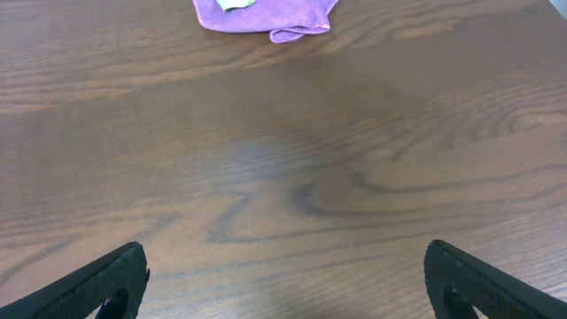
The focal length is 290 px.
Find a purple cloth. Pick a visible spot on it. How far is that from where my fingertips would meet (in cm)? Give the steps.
Where the fingertips would meet: at (280, 263), depth ≈ 9.5 cm
Purple cloth: at (292, 18), depth ≈ 38.3 cm
Ahead = object depth - fingertip depth = 38.3 - 9.5 = 28.8 cm
Right of the fingertips ≈ 1.6 cm
Down from the fingertips ≈ -22.2 cm
Straight-line distance = sqrt(ahead^2 + right^2 + down^2) = sqrt(28.8^2 + 1.6^2 + (-22.2)^2) = 36.4 cm
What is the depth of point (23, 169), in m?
0.338
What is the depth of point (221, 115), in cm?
36.7
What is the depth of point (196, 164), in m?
0.342
